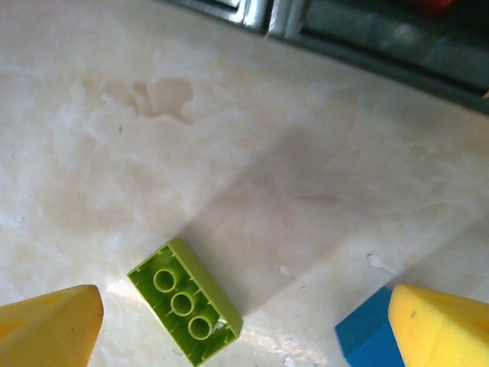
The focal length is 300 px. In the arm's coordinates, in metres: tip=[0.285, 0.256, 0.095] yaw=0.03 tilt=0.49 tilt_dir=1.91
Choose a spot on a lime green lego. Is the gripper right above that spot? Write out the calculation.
Lime green lego: pixel (179, 290)
Where the gripper would land: (268, 249)
Offset right in the image ≈ -0.049 m
Offset up in the image ≈ -0.022 m
Image right, in the arm's axes = (cos(yaw), sin(yaw)) = (cos(0.03), sin(0.03)) = (1.000, 0.030)
Image up, in the arm's axes = (-sin(yaw), cos(yaw)) = (-0.030, 1.000)
Move = offset right × image right + offset up × image up = -0.049 × (1.000, 0.030) + (-0.022) × (-0.030, 1.000) = (-0.048, -0.023) m
Target = tip + move = (0.285, 0.256) + (-0.048, -0.023) = (0.237, 0.233) m
Length of the move = √((-0.048)² + (-0.023)²) = 0.053 m
Lined up (within 0.02 m)? 0.053 ≥ 0.02, so no
